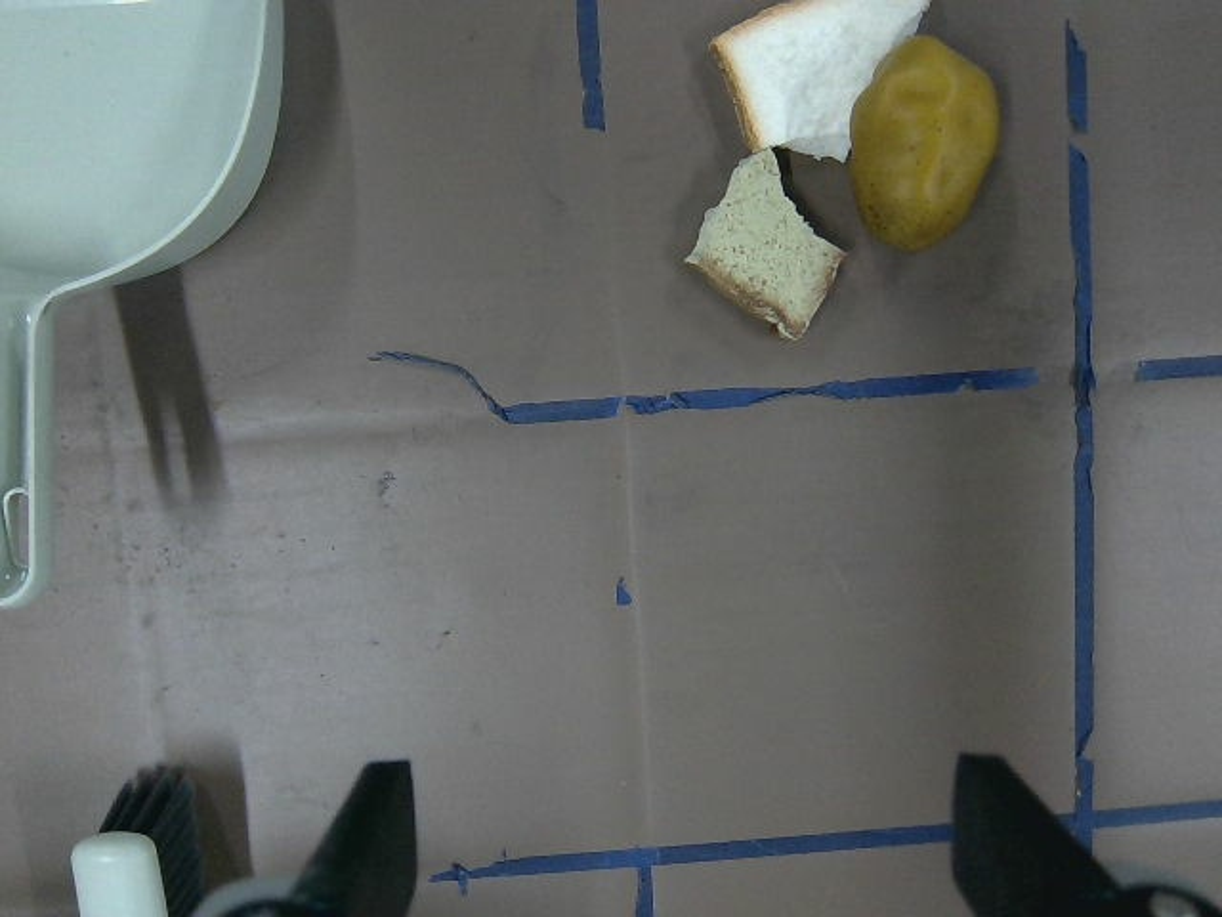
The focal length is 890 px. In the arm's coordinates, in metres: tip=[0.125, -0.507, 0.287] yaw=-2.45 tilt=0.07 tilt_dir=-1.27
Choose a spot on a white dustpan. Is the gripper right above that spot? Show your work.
White dustpan: at (138, 106)
Where the gripper would land: (624, 547)
Gap right in the image ≈ -0.229 m
Gap up in the image ≈ 0.221 m
Image right, in the arm's axes = (cos(yaw), sin(yaw)) = (cos(-2.45), sin(-2.45)) = (-0.770, -0.638)
Image up, in the arm's axes = (-sin(yaw), cos(yaw)) = (0.638, -0.770)
Move = gap right * image right + gap up * image up = -0.229 * (-0.770, -0.638) + 0.221 * (0.638, -0.770) = (0.317, -0.024) m
Goal = tip + move = (0.125, -0.507) + (0.317, -0.024) = (0.442, -0.531) m
Distance to move = sqrt(0.317^2 + (-0.024)^2) = 0.318 m
Lined up (within 0.02 m)? 0.318 >= 0.02, so no
